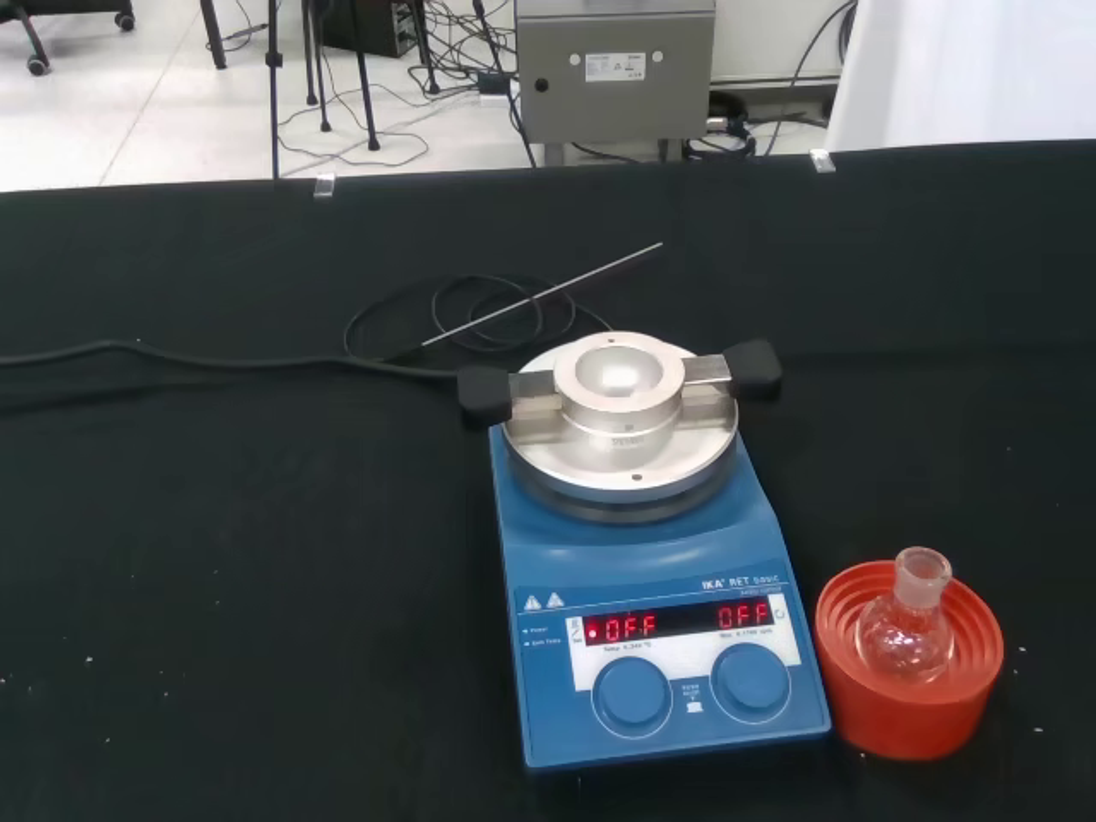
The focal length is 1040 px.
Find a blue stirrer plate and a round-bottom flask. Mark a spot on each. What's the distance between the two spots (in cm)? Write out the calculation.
Blue stirrer plate: at (646, 572), depth ≈ 57.5 cm
Round-bottom flask: at (906, 625), depth ≈ 54.1 cm
Offset in the image plane ≈ 13.2 cm
Depth offset = 57.5 - 54.1 = 3.4 cm
Distance = √(offset in the image plane² + depth offset²) = √(13.2² + 3.4²) = 13.6 cm
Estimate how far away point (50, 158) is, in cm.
279.0
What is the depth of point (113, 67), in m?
3.245
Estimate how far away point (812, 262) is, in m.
0.915
